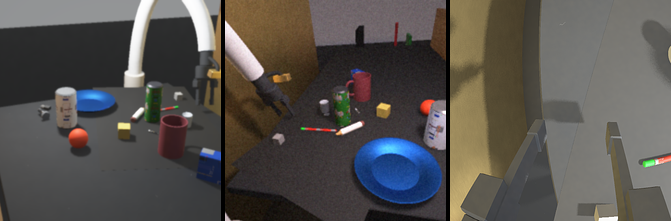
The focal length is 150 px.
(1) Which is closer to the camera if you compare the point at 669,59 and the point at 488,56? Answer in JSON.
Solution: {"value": "point at 669,59"}
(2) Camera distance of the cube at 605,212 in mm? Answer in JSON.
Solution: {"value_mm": 139}
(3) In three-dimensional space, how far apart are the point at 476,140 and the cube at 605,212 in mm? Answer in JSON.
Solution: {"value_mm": 349}
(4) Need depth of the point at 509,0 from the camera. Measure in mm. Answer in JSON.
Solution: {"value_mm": 492}
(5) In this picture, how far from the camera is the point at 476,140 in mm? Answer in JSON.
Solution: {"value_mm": 345}
